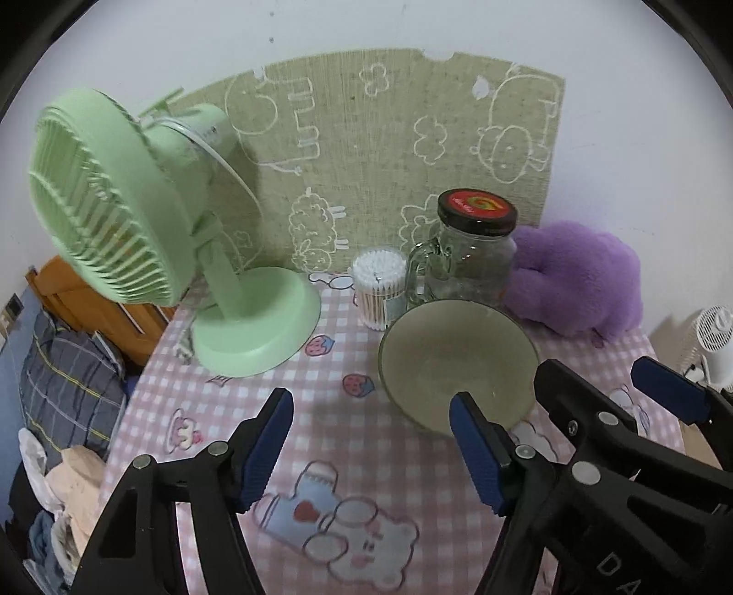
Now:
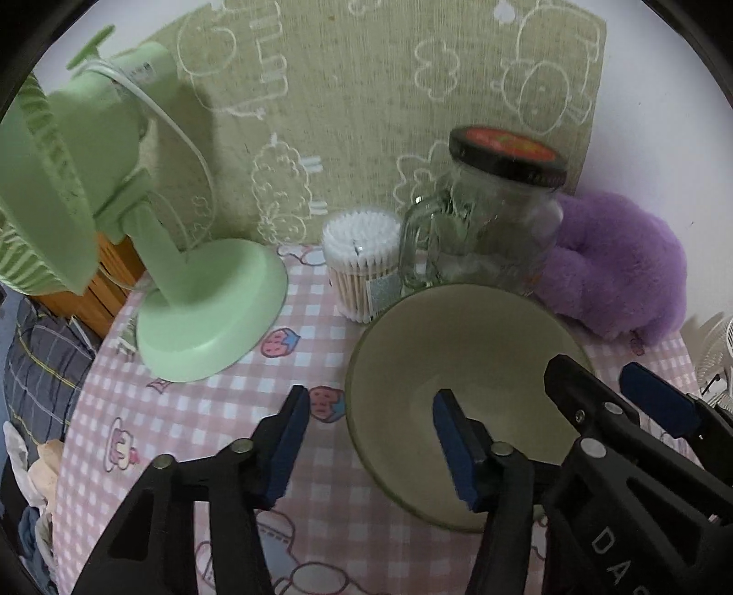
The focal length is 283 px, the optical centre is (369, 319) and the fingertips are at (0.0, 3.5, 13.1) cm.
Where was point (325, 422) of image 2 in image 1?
[358, 397]
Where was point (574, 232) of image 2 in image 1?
[534, 257]
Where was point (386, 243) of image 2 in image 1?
[397, 274]
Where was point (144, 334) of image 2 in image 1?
[204, 341]
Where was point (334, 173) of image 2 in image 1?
[355, 219]
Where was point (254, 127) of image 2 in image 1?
[292, 181]
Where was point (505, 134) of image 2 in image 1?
[477, 194]
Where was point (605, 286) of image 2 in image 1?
[561, 295]
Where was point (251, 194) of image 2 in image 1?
[288, 232]
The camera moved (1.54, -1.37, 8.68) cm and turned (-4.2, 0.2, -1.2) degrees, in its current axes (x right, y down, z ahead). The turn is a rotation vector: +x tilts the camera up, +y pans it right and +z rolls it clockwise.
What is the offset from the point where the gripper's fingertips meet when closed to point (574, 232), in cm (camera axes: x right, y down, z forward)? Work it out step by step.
Match in image 1: (534, 257)
Lens distortion: too large to triangulate
Depth by eye ≈ 18.3 cm
Right of the camera ≈ 17.3 cm
Down from the camera ≈ -7.4 cm
Offset = (right, down, depth) - fingertips = (17.3, -7.4, 18.3) - (0.0, 3.5, 13.1) = (17.3, -10.9, 5.2) cm
Between the fingers? no
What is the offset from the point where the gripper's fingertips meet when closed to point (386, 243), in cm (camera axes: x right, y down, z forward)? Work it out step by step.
Match in image 1: (397, 274)
Lens distortion: too large to triangulate
Depth by eye ≈ 17.3 cm
Right of the camera ≈ 1.1 cm
Down from the camera ≈ -4.8 cm
Offset = (right, down, depth) - fingertips = (1.1, -4.8, 17.3) - (0.0, 3.5, 13.1) = (1.1, -8.3, 4.2) cm
Between the fingers? no
